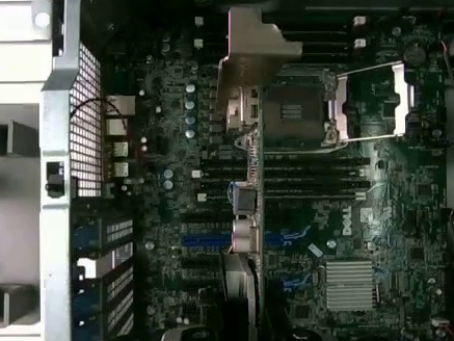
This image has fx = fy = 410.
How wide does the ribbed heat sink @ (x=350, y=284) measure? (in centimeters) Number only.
4.3
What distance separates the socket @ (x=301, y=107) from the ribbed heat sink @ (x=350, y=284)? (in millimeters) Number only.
164
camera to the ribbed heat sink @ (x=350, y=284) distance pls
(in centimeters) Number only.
36.4
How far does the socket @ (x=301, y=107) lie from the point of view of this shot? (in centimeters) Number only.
37.1
